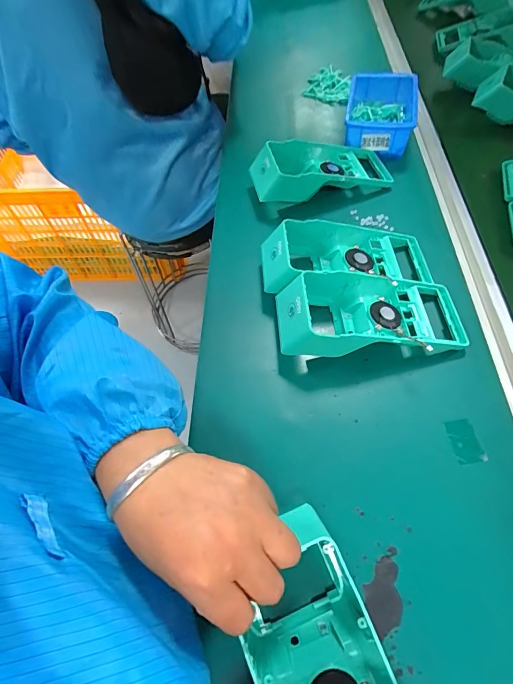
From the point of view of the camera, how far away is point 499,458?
0.326 metres

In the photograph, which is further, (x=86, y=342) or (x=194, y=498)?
(x=86, y=342)

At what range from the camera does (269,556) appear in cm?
22.4

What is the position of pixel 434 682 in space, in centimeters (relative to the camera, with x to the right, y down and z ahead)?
(12.1, 23.2, 25.4)

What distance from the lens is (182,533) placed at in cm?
20.6

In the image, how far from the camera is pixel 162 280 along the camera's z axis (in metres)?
1.398

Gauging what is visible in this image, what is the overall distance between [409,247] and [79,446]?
16.14 inches

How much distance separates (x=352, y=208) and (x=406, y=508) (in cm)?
37.7

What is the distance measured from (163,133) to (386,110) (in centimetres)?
36.5

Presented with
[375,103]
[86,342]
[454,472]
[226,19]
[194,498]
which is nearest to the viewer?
[194,498]

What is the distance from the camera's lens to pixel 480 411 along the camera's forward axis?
0.351 m

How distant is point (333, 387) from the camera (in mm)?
376

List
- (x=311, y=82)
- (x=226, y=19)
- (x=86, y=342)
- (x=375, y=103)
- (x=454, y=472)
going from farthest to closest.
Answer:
1. (x=311, y=82)
2. (x=375, y=103)
3. (x=226, y=19)
4. (x=454, y=472)
5. (x=86, y=342)

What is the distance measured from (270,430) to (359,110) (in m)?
0.528

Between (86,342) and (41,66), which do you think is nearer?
(86,342)

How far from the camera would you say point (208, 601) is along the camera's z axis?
0.197 m

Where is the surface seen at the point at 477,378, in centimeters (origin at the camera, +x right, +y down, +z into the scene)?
(21.8, 3.6, 36.9)

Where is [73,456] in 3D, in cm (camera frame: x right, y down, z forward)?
(-11.3, 7.1, 23.1)

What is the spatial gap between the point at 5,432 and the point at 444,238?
1.623 ft

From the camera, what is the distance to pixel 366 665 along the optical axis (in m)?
0.248

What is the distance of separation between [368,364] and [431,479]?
0.119 meters

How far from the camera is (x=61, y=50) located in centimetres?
49.0

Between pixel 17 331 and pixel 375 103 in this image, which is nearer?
pixel 17 331
